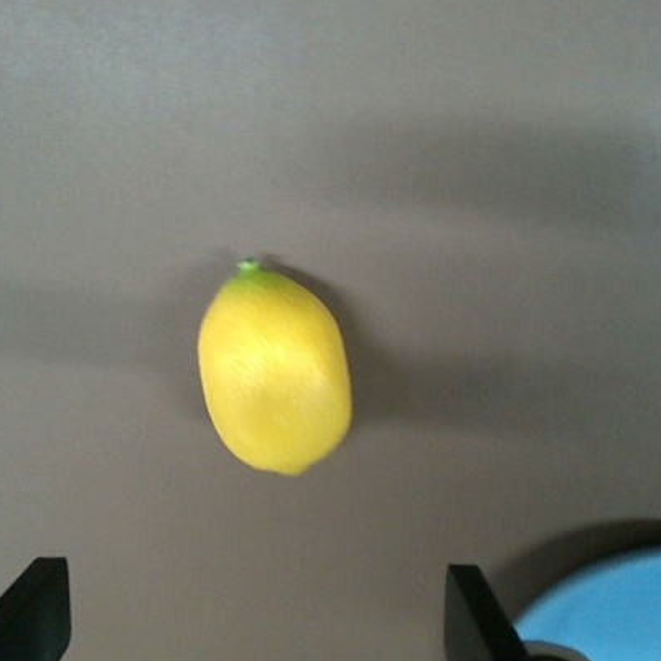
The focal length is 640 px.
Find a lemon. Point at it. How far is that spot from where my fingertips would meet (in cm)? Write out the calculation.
Where the fingertips would meet: at (258, 594), depth ≈ 16.4 cm
Lemon: at (272, 366), depth ≈ 25.1 cm
Forward = object depth - fingertip depth = 25.1 - 16.4 = 8.7 cm
Right of the fingertips ≈ 0.0 cm
Down from the fingertips ≈ -5.7 cm
Total distance = sqrt(forward^2 + right^2 + down^2) = sqrt(8.7^2 + 0.0^2 + (-5.7)^2) = 10.4 cm
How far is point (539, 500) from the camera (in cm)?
32.3
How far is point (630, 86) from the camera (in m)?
0.256
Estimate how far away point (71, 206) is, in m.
0.291
